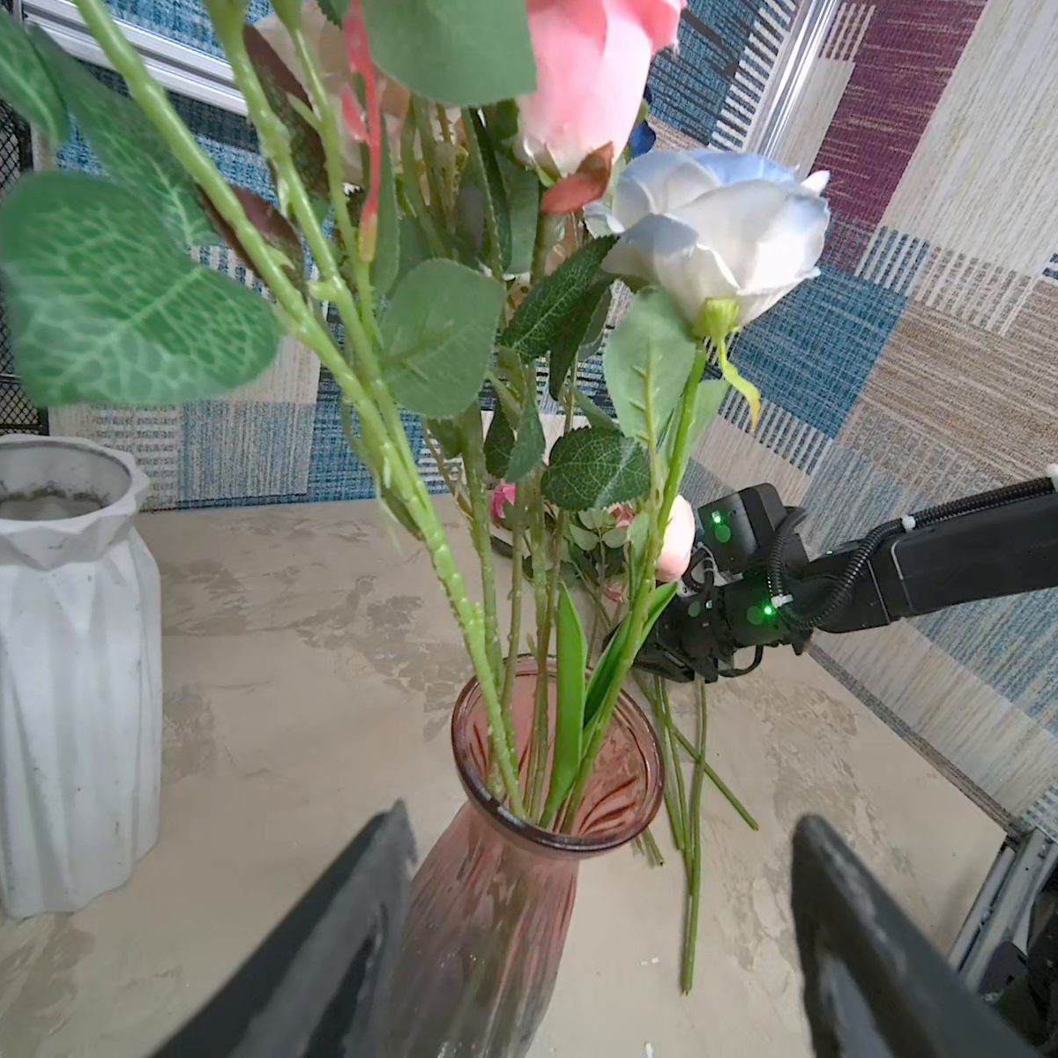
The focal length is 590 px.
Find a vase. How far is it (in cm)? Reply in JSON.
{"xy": [43, 570], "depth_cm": 23.7}
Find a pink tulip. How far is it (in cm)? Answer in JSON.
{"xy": [595, 38], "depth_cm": 14.1}
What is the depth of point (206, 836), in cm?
38.0
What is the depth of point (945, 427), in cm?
72.7
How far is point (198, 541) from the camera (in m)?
0.587
